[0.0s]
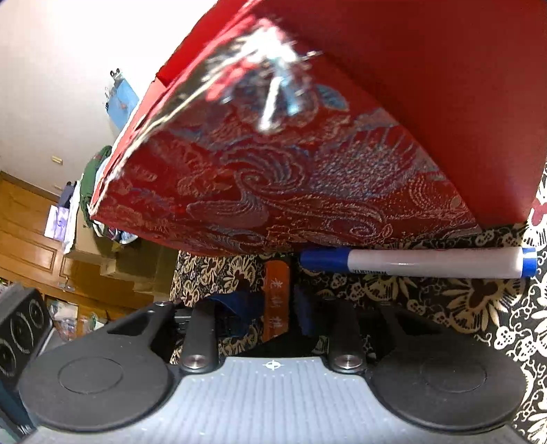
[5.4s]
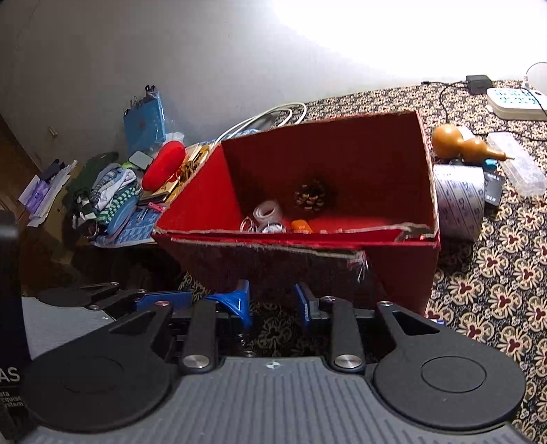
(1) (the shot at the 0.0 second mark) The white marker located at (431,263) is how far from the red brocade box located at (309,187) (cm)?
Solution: About 7 cm
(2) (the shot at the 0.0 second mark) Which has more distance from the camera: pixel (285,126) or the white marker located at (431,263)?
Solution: The white marker located at (431,263)
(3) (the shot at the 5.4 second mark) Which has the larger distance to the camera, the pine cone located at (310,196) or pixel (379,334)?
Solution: The pine cone located at (310,196)
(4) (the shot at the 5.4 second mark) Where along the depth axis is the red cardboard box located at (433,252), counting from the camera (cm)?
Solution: About 13 cm
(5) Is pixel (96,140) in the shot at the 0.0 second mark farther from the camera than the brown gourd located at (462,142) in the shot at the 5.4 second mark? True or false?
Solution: True
